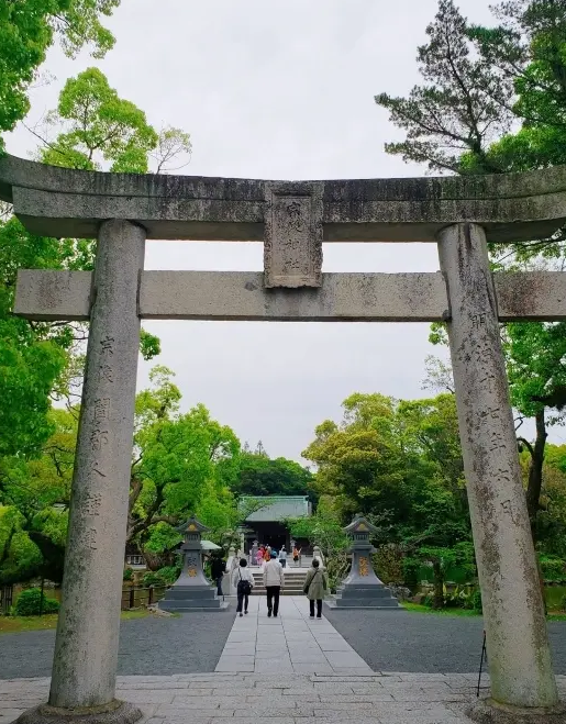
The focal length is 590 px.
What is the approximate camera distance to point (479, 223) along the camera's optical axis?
6766mm

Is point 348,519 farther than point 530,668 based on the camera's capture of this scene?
Yes

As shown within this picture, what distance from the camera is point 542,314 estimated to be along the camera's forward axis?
21.7 feet

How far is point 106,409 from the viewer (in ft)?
19.5

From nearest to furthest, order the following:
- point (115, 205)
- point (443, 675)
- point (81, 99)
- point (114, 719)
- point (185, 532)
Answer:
point (114, 719) → point (115, 205) → point (443, 675) → point (81, 99) → point (185, 532)

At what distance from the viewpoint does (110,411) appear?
5958 mm

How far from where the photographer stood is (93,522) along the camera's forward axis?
5649 millimetres

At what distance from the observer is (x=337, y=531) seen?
2518 centimetres

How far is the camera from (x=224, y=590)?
74.0 feet

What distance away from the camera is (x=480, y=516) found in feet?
19.4

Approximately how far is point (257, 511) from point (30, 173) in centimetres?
4275

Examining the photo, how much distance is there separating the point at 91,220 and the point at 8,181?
3.36ft

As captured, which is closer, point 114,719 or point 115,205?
point 114,719

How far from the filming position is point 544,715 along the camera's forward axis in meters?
5.32

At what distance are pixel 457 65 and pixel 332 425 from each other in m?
36.3

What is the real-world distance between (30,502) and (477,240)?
14265 millimetres

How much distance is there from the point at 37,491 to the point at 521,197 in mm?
14284

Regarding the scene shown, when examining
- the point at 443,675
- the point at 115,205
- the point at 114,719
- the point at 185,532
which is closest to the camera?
the point at 114,719

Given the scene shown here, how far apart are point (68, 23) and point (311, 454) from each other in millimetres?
27770

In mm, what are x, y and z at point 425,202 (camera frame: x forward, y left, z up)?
(6737, -1630, 1821)

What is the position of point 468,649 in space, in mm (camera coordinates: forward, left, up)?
(10417, -3221, -4996)

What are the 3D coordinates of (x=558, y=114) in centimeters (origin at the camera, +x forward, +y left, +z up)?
(1057, -493, 442)

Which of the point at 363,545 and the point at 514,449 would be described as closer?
the point at 514,449
